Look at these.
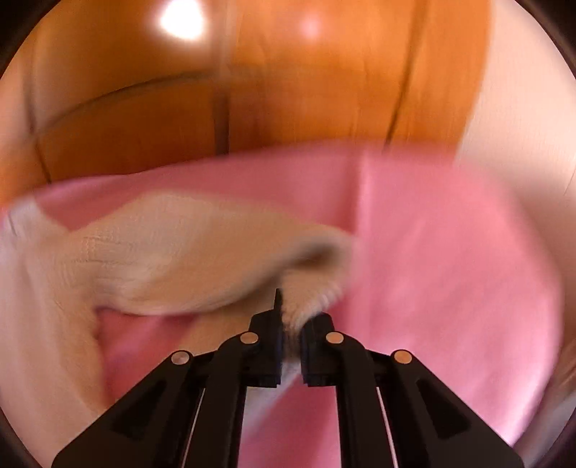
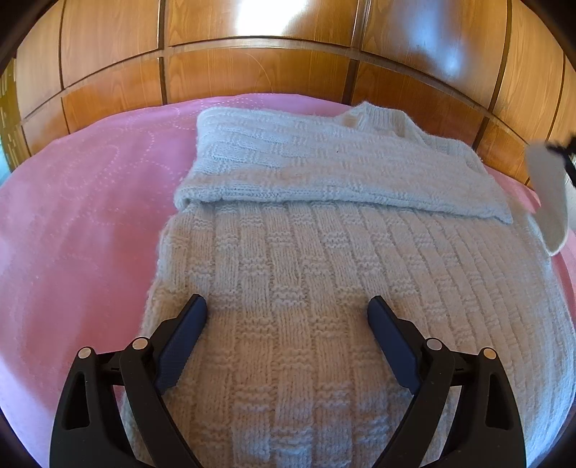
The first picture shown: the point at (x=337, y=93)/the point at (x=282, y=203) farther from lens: The point at (x=337, y=93).
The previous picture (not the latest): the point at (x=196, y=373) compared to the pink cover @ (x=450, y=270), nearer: The point at (x=196, y=373).
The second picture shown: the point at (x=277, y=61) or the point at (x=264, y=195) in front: The point at (x=264, y=195).
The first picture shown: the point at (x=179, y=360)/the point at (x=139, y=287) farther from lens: The point at (x=139, y=287).
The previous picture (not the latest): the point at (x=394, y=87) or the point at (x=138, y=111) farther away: The point at (x=394, y=87).
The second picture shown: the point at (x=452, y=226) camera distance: 16 cm.
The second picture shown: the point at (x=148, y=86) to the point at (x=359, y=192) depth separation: 17 cm.
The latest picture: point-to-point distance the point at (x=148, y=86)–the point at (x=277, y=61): 29 cm.
